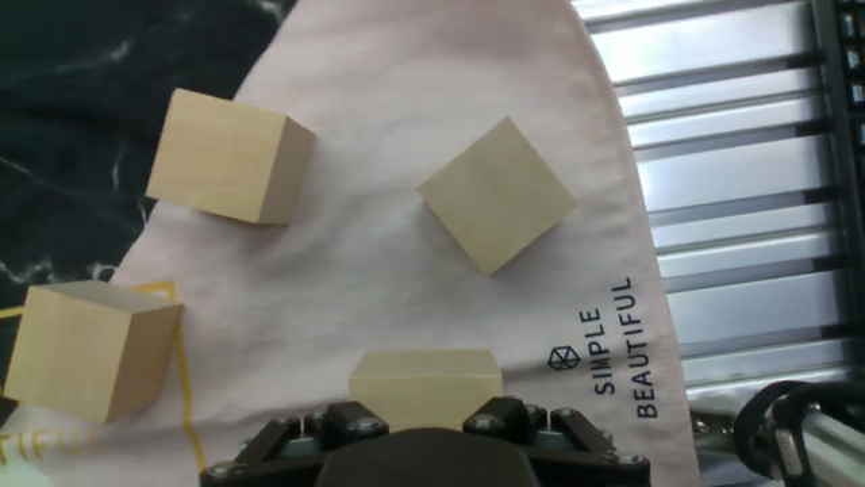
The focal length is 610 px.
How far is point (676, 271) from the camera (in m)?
0.362
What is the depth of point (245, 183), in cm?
31.4
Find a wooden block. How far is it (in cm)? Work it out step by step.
Position in the image: (233, 154)
Opposite edges: (160, 140), (303, 178)
Size in pixels = √((303 - 160)² + (178 - 140)²) = 148 px
Actual size ≈ 8.0 cm
Depth = focal length · actual size / size in pixels = 610 · 8.0 / 148 = 33.0 cm
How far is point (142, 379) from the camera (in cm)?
34.6
